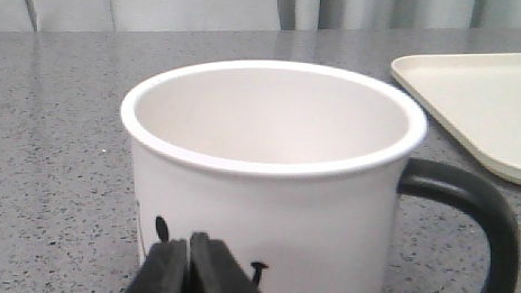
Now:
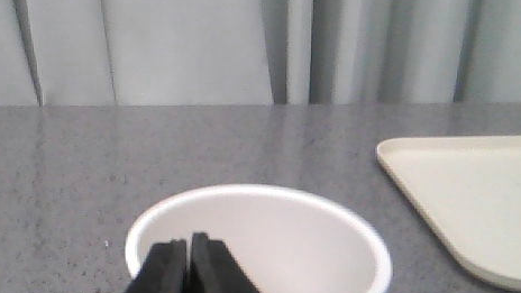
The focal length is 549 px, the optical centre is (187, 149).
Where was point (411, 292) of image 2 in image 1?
hidden
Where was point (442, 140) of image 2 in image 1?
[461, 57]
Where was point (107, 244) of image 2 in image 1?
[104, 150]
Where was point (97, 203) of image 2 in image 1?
[94, 116]
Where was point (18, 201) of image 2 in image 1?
[11, 113]
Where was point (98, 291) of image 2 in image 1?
[95, 191]
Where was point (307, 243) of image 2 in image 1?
[324, 115]
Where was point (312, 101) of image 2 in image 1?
[322, 27]
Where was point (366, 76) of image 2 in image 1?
[379, 1]
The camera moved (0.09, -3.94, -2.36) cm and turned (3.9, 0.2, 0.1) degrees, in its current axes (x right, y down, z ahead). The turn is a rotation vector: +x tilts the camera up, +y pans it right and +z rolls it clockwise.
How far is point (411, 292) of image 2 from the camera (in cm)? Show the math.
Same point in image 1: hidden, so can't triangulate
Estimated depth: about 31.7 cm
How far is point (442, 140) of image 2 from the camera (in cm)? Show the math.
Same point in image 1: (461, 57)
Lens distortion: small
Corrected for the turn = (461, 57) rotated by (-3.9, -0.2, -0.1) degrees = (456, 95)
Parallax in y = 95 - 140 = -45 px
Pixels from centre = 95 - 149 = -54 px
Depth = (focal length * move down - pixels from centre * move ahead) / parallax = (549 * (-3.94) - (-54) * (-2.36)) / (-45) = (-2163.06 - 127.44) / (-45) = -2290.5 / (-45) = 50.9 cm
